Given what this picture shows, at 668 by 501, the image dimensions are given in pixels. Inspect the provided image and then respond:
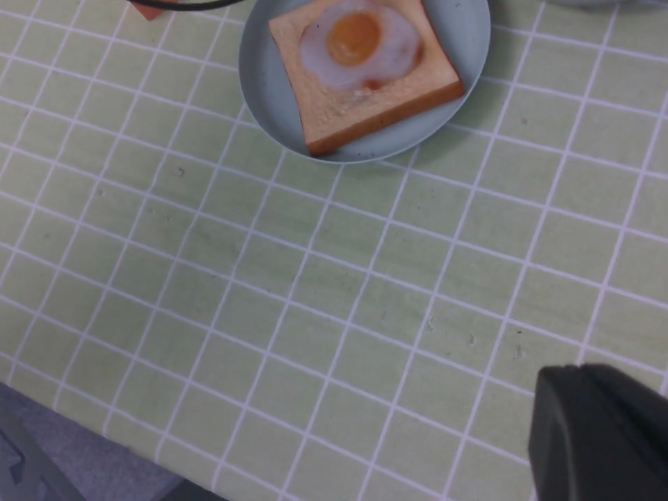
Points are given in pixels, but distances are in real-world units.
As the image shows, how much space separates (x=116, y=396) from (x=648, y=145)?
1.335ft

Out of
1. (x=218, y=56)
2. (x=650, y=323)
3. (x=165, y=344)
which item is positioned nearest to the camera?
(x=650, y=323)

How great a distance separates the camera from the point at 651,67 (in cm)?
42.2

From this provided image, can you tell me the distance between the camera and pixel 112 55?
0.544m

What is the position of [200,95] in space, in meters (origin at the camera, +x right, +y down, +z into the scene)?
(-0.108, -0.125, 0.511)

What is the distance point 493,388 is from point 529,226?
0.355 feet

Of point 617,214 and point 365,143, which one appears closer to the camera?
point 617,214

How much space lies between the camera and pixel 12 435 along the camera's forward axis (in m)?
0.553

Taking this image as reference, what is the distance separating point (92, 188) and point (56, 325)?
0.114m

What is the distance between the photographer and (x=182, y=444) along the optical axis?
44.3 centimetres

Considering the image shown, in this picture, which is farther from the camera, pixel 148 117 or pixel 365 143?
pixel 148 117

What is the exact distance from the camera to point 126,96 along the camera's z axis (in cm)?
53.0

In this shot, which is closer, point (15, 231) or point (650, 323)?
point (650, 323)

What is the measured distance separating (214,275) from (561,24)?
0.998 ft

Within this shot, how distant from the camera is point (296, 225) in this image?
1.511 feet

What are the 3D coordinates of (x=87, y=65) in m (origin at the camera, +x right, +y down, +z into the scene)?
(-0.213, -0.160, 0.549)

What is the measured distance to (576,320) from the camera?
395mm

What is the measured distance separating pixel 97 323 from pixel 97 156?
140 mm

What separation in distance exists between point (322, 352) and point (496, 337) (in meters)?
0.116

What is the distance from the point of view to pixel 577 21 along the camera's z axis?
44.4cm

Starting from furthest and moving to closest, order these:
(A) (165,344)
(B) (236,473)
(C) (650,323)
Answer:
(A) (165,344) → (B) (236,473) → (C) (650,323)

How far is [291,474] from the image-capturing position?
1.372ft

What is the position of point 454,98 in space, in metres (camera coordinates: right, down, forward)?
(0.084, -0.106, 0.444)
